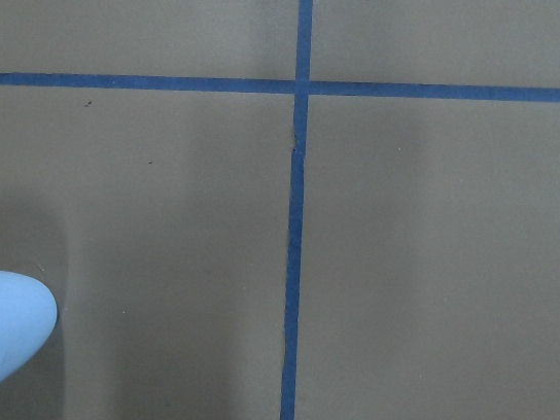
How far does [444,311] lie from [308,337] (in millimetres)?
99

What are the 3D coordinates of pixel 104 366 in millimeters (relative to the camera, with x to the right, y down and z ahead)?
(-129, 115, 346)

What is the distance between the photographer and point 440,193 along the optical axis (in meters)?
0.348

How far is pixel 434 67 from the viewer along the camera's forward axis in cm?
35.0

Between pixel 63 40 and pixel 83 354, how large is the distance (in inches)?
9.26

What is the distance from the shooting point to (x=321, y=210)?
348 mm

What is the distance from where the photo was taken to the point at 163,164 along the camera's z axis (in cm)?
35.0

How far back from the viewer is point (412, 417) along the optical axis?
0.344 meters

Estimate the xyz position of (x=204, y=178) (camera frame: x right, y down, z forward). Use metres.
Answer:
(-0.056, -0.023, 0.349)

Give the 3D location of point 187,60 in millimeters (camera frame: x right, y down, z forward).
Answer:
(-69, -112, 351)

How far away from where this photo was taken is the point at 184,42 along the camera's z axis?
0.352m

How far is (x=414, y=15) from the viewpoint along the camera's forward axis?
0.351 meters

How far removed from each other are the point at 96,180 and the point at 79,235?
0.139 feet

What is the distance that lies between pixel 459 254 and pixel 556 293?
7.3 cm

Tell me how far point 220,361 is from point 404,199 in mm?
178

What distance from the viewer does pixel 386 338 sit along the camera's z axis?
0.346m

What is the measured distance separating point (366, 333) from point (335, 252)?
0.203 feet

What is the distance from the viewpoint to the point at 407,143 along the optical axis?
1.145 ft
